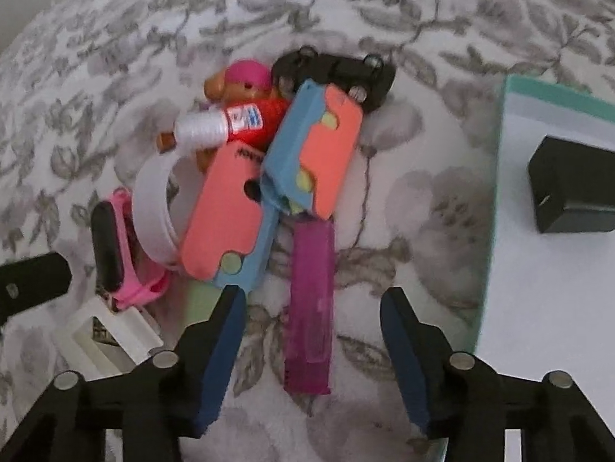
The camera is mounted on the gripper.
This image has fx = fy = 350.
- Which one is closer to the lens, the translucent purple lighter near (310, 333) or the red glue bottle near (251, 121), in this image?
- The translucent purple lighter is the nearer one.
